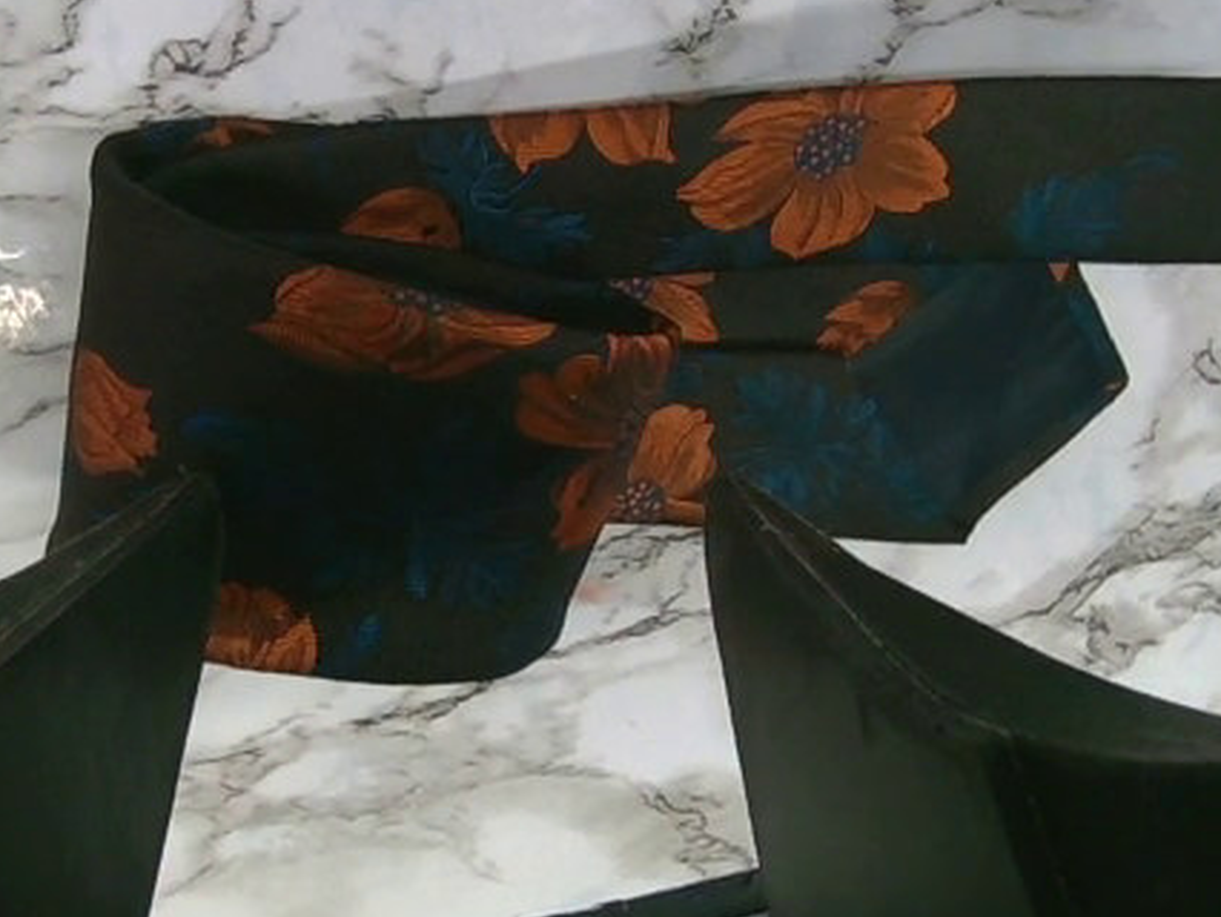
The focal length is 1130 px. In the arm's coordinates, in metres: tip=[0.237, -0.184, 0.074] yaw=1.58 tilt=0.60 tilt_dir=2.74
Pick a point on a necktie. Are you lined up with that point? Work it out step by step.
Necktie: at (442, 348)
Going straight down, the gripper lands at: (439, 473)
Error right in the picture ≈ 0.000 m
Error up in the picture ≈ 0.019 m
Picture right, in the arm's axes = (cos(yaw), sin(yaw)) = (cos(1.58), sin(1.58)) = (-0.009, 1.000)
Picture up, in the arm's axes = (-sin(yaw), cos(yaw)) = (-1.000, -0.009)
Move = error right * picture right + error up * picture up = 0.000 * (-0.009, 1.000) + 0.019 * (-1.000, -0.009) = (-0.019, 0.000) m
New position = tip + move = (0.237, -0.184) + (-0.019, 0.000) = (0.218, -0.184) m
Distance to move = sqrt((-0.019)^2 + 0.000^2) = 0.019 m
Lined up (within 0.02 m)? 0.019 < 0.02, so yes
